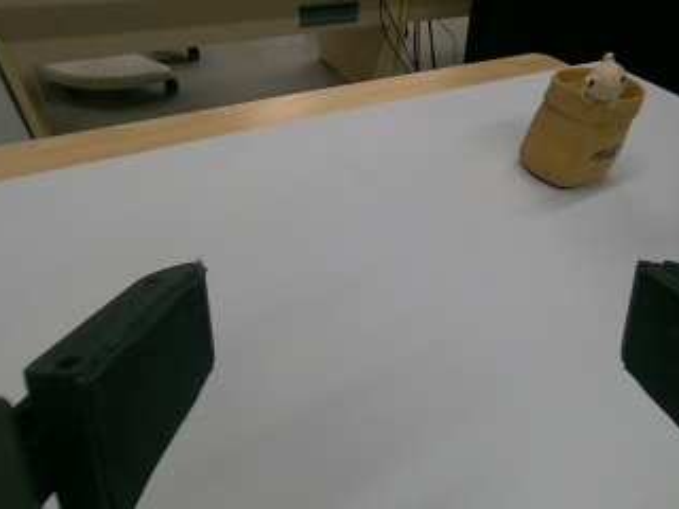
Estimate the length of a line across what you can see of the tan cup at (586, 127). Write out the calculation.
Actual size ≈ 7.1 cm
Endpoints: (541, 106), (621, 145)
Size in the image = √((621 - 541)² + (145 - 106)²) = 89 px
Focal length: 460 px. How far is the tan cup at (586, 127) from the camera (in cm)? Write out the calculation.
Distance from the camera = focal length · actual size / size in the image = 460 · 7.1 / 89 = 36.7 cm
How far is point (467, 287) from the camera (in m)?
0.294
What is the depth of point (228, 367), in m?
0.238
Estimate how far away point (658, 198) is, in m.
0.387
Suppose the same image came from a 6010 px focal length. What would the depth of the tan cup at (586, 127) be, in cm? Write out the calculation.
Distance from the camera = focal length · actual size / size in the image = 6010 · 7.1 / 89 = 479.4 cm
